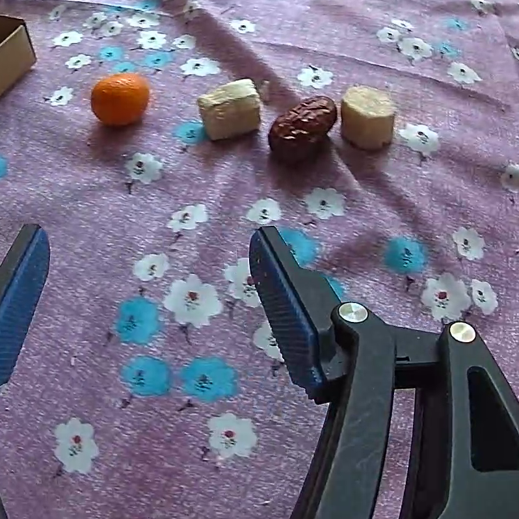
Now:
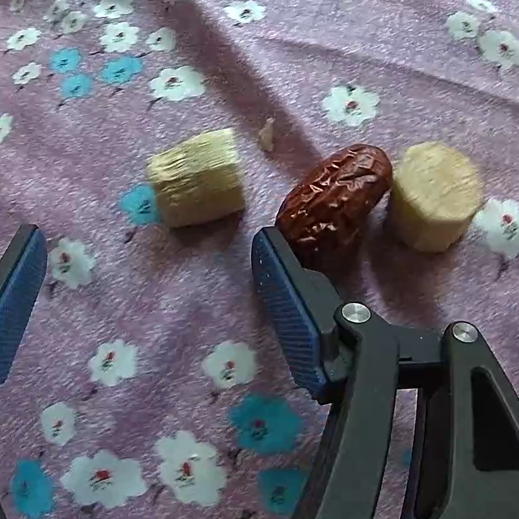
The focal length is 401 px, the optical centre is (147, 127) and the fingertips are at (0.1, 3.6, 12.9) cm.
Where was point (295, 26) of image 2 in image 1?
[277, 36]
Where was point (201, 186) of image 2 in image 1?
[236, 107]
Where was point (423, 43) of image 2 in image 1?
[361, 46]
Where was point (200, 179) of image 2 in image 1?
[235, 103]
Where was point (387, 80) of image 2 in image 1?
[338, 65]
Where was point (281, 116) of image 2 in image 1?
[274, 79]
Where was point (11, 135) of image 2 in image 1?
[74, 99]
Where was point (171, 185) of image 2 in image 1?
[218, 107]
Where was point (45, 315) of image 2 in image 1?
[125, 204]
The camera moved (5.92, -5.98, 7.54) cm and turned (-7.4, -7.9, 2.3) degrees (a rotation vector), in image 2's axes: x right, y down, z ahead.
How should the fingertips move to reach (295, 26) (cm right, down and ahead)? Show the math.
Same point in image 1: (277, 36)
Lens distortion: large, but it mostly cancels out here
Corrected for the turn = (277, 36) rotated by (7.4, 7.9, -2.3) degrees = (343, -35)
Disparity in y = -35 - 26 = -61 px
Pixels from centre = -35 - 127 = -162 px
Depth = (focal length * move down - pixels from centre * move ahead) / disparity = (401 * (-5.98) - (-162) * 7.54) / (-61) = (-2397.98 - (-1221.48)) / (-61) = -1176.5 / (-61) = 19.3 cm
Right of the camera ~ 7.7 cm
Down from the camera ~ -5.2 cm
Offset = (right, down, depth) - fingertips = (7.7, -5.2, 19.3) - (0.1, 3.6, 12.9) = (7.6, -8.8, 6.4) cm
Is that point where the fingertips would close? no
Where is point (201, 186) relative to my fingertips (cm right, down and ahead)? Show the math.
Same point in image 1: (236, 107)
Lens distortion: small
Corrected for the turn = (236, 107) rotated by (7.4, 7.9, -2.3) degrees = (296, 47)
Disparity in y = 47 - 186 = -139 px
Pixels from centre = 47 - 127 = -80 px
Depth = (focal length * move down - pixels from centre * move ahead) / disparity = (401 * (-5.98) - (-80) * 7.54) / (-139) = (-2397.98 - (-603.2)) / (-139) = -1794.78 / (-139) = 12.9 cm
Right of the camera = (x - centre x) * depth / focal length = (201 - 147) * 12.9 / 401 = 1.7 cm
Down from the camera = (y - centre y) * depth / focal length = (186 - 127) * 12.9 / 401 = 1.9 cm
Offset = (right, down, depth) - fingertips = (1.7, 1.9, 12.9) - (0.1, 3.6, 12.9) = (1.6, -1.7, 0.0) cm
Is that point where the fingertips would close? maybe
